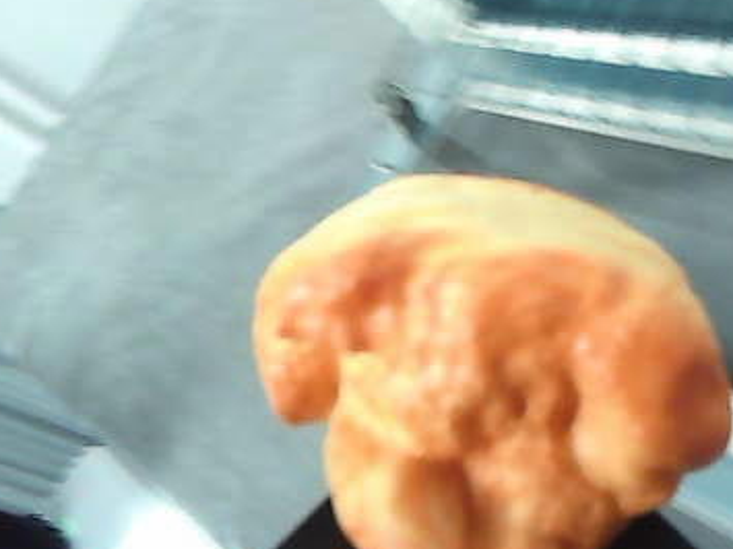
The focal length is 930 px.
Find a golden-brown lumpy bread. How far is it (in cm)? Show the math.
Location: (506, 356)
Endpoints: (338, 514), (707, 320)
Span in pixels = √((707 − 338)² + (514 − 320)²) = 417 px
Actual span ≈ 3.8 cm
Depth = focal length × actual span / span in pixels = 930 × 3.8 / 417 = 8.5 cm
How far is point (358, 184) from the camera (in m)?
0.56
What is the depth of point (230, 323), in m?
0.56
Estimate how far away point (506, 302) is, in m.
0.08
